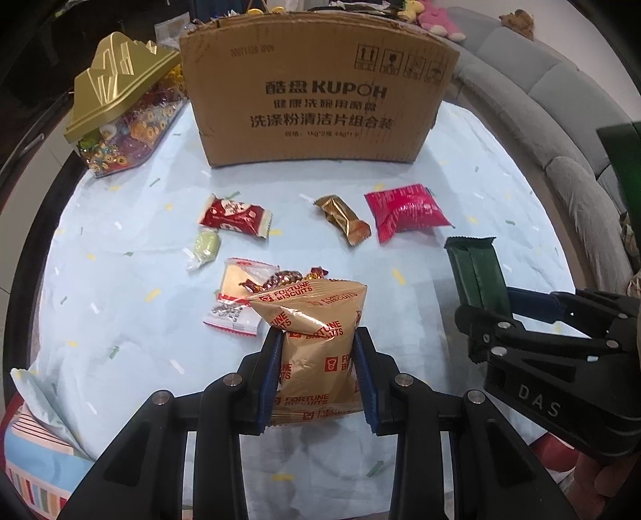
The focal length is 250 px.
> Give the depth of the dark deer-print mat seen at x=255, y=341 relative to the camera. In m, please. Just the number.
No dark deer-print mat in view
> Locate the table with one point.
x=119, y=320
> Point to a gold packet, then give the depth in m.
x=343, y=218, 0.198 m
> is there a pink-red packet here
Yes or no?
Yes
